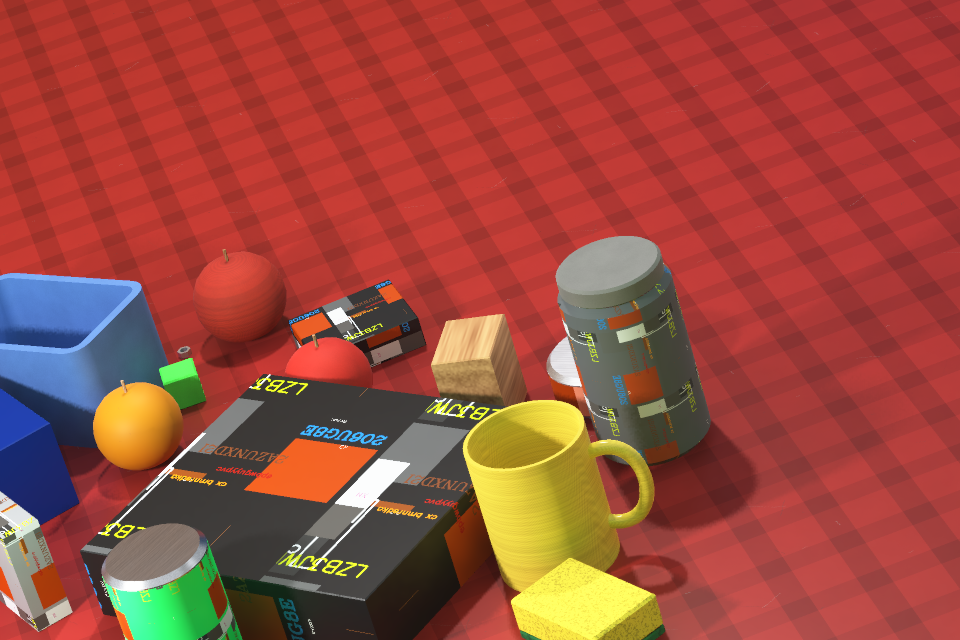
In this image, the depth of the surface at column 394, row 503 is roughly 2.69 m.
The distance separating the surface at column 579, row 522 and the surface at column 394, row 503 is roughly 0.14 m.
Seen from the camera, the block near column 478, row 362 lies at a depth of 2.80 m.
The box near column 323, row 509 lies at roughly 2.70 m from the camera.
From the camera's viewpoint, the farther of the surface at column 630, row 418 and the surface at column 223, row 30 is the surface at column 223, row 30.
